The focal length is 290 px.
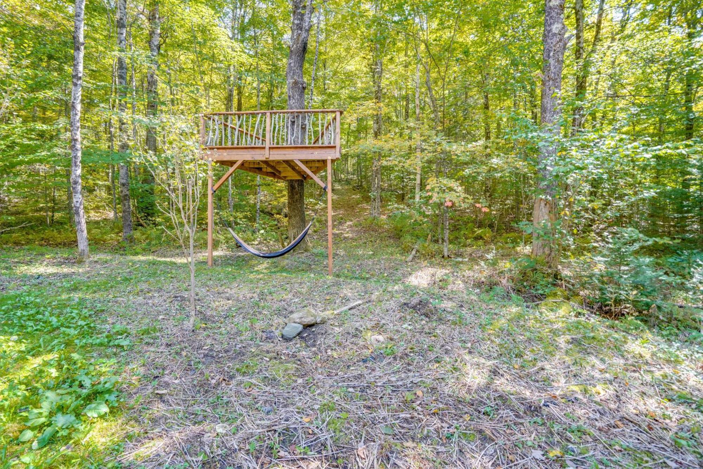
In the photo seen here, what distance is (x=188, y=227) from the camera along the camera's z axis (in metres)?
2.88

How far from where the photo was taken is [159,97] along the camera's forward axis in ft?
25.7

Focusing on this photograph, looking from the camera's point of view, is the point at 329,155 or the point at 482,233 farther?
the point at 482,233

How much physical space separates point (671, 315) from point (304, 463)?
153 inches

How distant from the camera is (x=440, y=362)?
2125 millimetres

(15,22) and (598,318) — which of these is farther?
(15,22)

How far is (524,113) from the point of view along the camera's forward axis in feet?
12.8

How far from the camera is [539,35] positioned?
6273mm

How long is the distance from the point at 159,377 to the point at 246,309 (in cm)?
112

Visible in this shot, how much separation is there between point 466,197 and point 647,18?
550cm

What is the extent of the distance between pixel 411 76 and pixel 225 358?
941 centimetres

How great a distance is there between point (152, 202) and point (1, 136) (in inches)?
119

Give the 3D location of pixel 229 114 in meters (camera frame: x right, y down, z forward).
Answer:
(-1.87, -1.83, 4.38)

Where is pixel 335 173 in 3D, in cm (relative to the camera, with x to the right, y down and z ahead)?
(-88, -326, 1541)

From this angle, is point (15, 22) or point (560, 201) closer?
point (560, 201)

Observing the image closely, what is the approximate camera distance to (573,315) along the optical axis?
3020 millimetres

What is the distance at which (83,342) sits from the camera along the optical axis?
218cm

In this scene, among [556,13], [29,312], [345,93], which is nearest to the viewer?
[29,312]

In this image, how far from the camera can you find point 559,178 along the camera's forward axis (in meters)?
3.63

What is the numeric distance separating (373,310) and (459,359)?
1022 millimetres

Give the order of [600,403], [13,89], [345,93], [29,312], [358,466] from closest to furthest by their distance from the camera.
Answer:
[358,466], [600,403], [29,312], [13,89], [345,93]

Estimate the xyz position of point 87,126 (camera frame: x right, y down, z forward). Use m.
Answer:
(-7.72, -3.17, 8.35)

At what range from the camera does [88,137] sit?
7.25m
